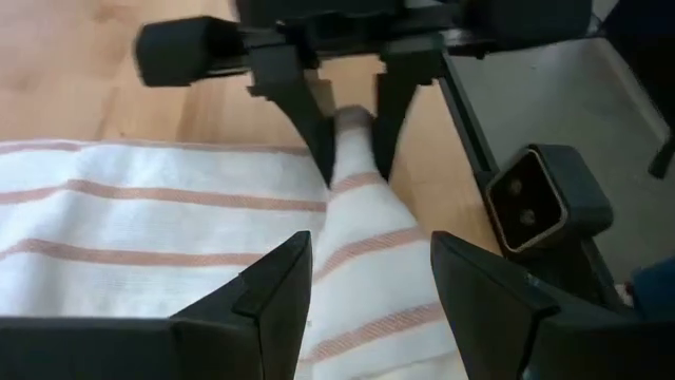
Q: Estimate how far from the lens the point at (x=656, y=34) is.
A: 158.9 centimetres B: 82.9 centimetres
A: A
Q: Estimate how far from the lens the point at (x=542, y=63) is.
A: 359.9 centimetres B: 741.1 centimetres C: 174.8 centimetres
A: C
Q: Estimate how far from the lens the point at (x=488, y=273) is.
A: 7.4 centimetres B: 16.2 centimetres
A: A
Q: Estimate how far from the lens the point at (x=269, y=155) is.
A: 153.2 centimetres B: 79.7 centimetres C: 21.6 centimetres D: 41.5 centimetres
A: C
